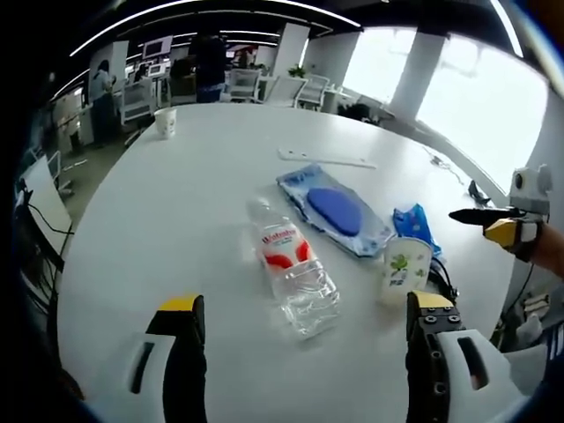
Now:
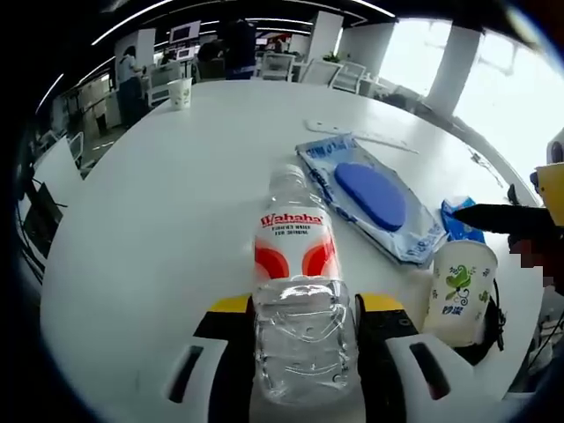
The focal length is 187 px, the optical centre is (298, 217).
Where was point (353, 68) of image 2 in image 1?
[318, 80]
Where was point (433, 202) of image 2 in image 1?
[386, 210]
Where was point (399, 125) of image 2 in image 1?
[360, 143]
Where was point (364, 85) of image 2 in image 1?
[328, 96]
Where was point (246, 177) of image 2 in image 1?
[242, 205]
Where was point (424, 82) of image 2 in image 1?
[386, 90]
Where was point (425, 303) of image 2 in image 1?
[381, 283]
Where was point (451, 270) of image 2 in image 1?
[393, 258]
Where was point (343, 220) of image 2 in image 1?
[316, 232]
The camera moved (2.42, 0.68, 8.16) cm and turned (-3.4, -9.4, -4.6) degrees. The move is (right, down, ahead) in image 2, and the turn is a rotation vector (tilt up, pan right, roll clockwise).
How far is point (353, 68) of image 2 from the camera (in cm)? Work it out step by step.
Same point in image 1: (318, 80)
Lens distortion: too large to triangulate
Depth by eye: about 216.8 cm
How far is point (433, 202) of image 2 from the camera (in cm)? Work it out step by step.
Same point in image 1: (386, 210)
Lens distortion: too large to triangulate
Depth by eye: about 25.2 cm
